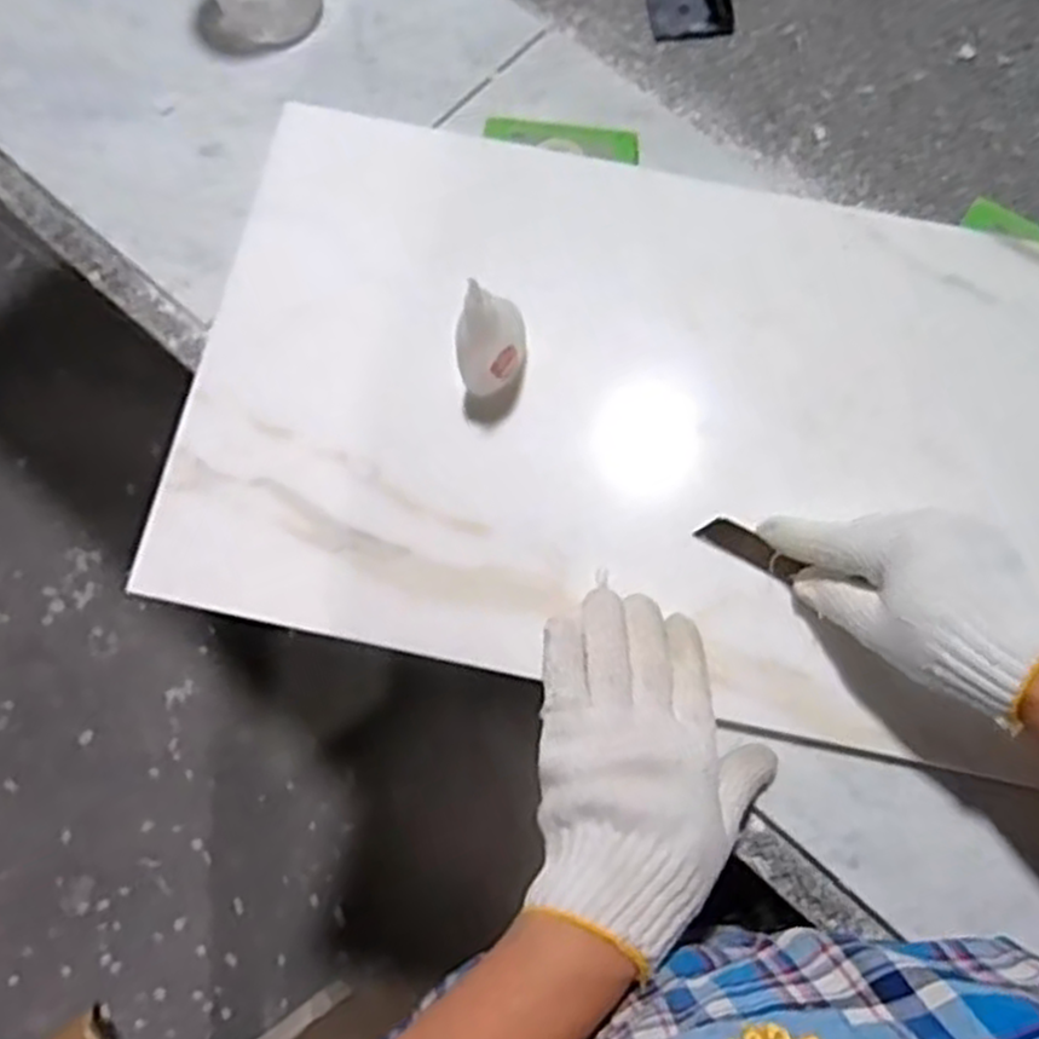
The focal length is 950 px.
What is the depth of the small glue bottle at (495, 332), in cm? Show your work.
Edges: (475, 279), (474, 399)
True size ≈ 6.2 cm
Apparent size = √((475 - 474)² + (399 - 279)²) = 120 px
Depth = focal length · true size / apparent size = 950 · 6.2 / 120 = 49.1 cm
